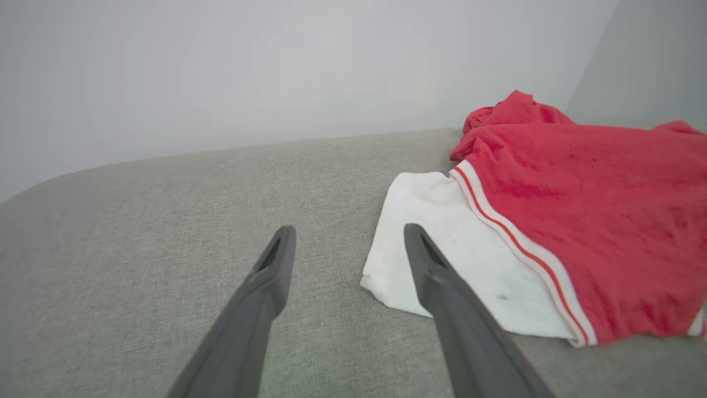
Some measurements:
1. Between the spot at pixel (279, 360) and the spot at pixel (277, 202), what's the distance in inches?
5.3
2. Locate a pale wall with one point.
(277, 72)
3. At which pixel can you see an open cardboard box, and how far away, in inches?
not in frame
